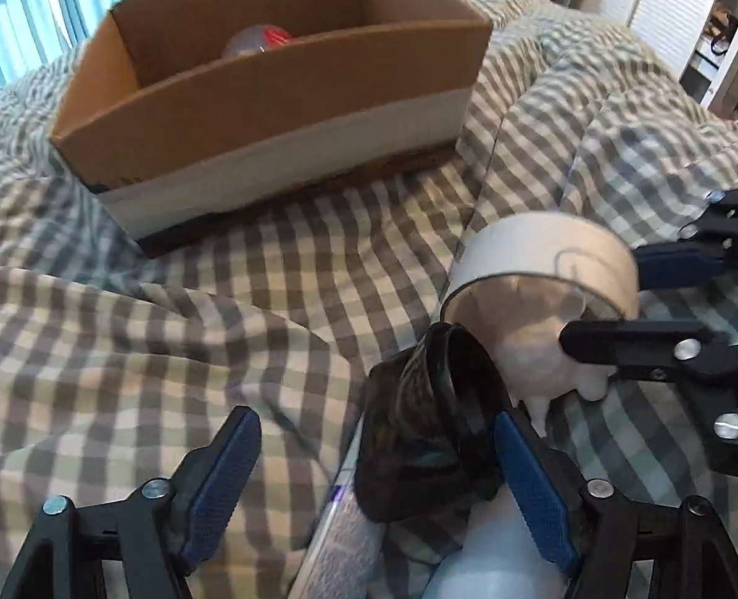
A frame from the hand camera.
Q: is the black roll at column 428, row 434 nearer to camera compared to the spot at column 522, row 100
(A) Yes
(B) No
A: A
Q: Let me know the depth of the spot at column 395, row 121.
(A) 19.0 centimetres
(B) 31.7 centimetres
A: A
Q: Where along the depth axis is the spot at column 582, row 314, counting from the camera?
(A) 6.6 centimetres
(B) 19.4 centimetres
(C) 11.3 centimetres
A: C
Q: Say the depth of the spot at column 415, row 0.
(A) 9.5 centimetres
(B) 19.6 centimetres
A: B
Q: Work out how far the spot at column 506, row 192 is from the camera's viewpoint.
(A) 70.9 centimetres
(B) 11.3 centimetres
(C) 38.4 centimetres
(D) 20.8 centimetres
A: D
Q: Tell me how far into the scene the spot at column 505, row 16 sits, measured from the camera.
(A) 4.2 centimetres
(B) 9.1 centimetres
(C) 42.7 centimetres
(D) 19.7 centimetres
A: C
